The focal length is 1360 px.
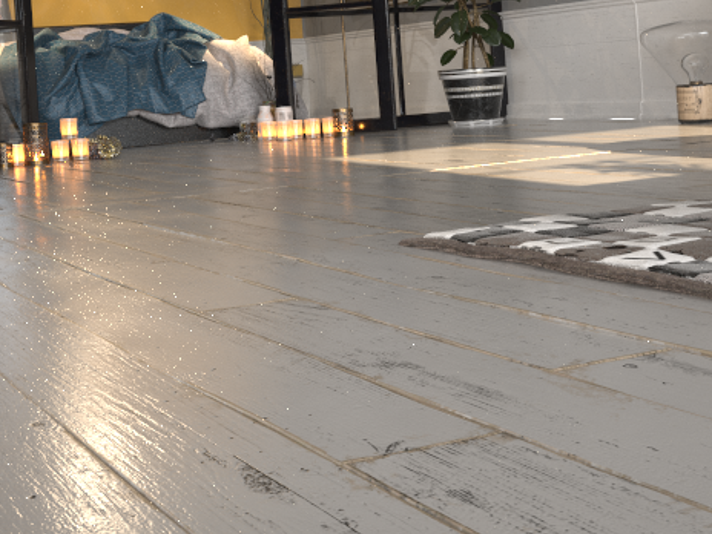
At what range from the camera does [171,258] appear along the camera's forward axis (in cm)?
249

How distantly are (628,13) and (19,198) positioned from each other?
11.5 feet

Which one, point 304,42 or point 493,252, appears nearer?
point 493,252

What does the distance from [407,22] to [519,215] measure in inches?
182

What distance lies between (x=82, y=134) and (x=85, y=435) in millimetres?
5860

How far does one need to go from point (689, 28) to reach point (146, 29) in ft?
10.8

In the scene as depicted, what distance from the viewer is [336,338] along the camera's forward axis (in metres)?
1.66

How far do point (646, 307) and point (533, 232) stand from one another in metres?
0.62

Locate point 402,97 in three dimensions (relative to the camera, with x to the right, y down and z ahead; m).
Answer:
(0.25, -0.91, 7.30)

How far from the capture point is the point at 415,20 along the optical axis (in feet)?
23.9

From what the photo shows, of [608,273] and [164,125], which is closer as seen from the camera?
[608,273]

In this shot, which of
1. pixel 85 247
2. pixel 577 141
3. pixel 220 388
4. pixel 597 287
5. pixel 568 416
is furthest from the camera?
pixel 577 141

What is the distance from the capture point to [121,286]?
87.5 inches

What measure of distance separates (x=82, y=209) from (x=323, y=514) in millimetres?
2726

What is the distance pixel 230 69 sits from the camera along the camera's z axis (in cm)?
739

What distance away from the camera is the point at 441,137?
609cm

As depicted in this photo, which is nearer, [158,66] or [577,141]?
[577,141]

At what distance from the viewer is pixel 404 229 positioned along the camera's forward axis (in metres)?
2.70

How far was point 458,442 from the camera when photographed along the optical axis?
1177mm

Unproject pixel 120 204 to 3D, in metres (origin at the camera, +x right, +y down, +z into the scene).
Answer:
(-0.64, -0.17, 3.68)

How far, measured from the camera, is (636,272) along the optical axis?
189 centimetres

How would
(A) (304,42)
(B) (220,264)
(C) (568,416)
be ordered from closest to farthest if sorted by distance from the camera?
1. (C) (568,416)
2. (B) (220,264)
3. (A) (304,42)

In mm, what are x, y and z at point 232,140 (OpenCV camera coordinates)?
(-647, -658, 7088)
